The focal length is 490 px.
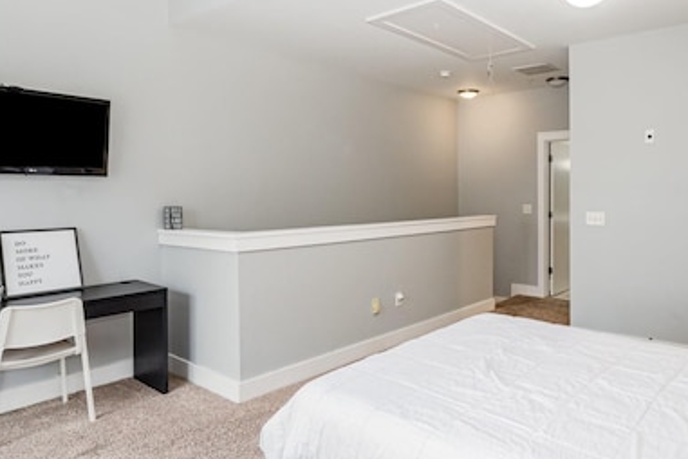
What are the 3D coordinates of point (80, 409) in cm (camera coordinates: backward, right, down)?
(-337, -158, 109)

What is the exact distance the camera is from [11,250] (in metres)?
3.34

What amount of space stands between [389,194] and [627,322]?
2.84 metres

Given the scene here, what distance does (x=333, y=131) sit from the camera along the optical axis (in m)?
5.02

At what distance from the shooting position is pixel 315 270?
3626 millimetres

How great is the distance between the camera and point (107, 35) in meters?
3.64

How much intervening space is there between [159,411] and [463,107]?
4889 mm

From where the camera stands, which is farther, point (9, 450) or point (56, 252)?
point (56, 252)

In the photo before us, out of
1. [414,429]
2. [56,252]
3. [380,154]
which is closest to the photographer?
[414,429]

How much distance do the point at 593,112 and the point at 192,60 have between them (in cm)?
325

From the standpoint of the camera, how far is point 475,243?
16.3ft

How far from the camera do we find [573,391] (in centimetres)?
165

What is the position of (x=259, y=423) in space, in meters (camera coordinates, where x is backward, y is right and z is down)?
(-2.97, -0.45, 1.10)

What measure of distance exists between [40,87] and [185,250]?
4.45 feet

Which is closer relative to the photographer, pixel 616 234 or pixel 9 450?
pixel 9 450

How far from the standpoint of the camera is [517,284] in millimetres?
5971

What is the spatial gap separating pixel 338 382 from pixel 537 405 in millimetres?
703

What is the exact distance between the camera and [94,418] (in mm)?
3175

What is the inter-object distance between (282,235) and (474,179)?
367cm

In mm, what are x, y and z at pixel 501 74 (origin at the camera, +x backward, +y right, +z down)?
(-4934, 1674, -1632)

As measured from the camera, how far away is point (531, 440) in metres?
1.35

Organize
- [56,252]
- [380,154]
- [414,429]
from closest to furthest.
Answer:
[414,429] < [56,252] < [380,154]

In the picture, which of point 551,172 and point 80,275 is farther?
point 551,172
